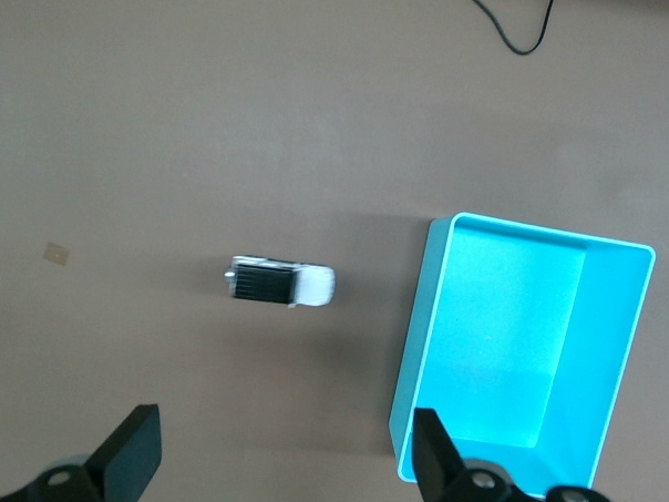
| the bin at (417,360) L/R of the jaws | right |
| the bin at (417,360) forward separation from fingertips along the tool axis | 13 inches |
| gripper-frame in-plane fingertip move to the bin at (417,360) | 5 inches right; 4 inches down |
